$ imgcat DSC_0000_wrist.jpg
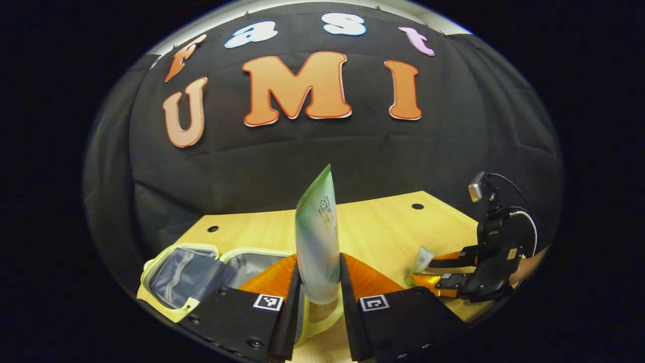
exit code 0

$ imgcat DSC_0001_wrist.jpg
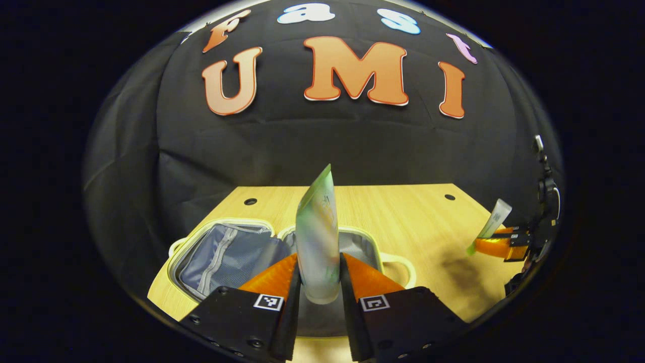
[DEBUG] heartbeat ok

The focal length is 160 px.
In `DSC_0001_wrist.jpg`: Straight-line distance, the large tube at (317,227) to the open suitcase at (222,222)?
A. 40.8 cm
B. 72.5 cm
A
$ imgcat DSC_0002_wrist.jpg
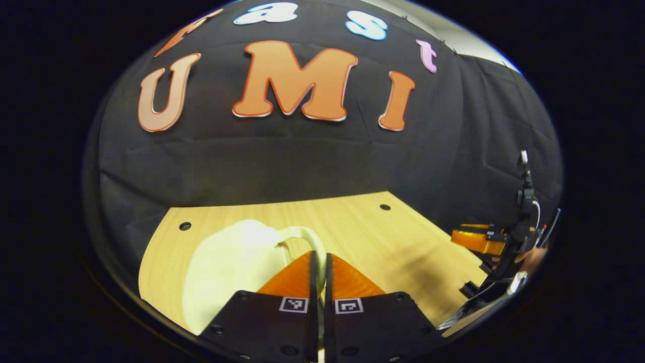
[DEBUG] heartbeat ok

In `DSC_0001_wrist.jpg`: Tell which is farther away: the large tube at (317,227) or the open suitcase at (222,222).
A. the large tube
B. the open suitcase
B
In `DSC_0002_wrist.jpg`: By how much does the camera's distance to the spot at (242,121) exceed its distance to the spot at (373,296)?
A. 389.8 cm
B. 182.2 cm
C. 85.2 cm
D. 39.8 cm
D
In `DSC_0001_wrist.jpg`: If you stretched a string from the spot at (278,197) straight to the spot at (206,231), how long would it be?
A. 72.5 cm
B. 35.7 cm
B
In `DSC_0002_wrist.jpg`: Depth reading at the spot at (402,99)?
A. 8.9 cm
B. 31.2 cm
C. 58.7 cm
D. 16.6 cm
C
